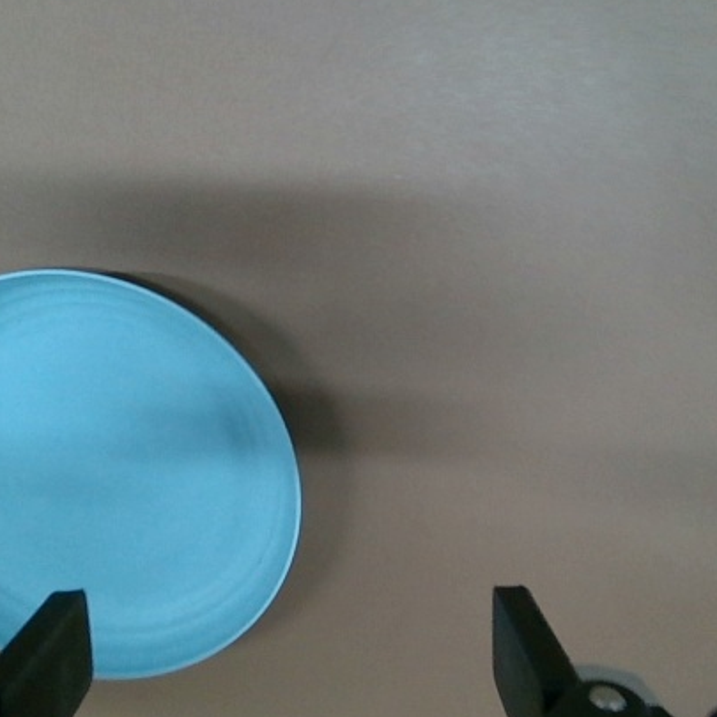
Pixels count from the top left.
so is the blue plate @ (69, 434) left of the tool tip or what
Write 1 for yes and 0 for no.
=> 1
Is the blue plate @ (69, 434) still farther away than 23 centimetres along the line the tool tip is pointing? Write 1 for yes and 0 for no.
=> 0
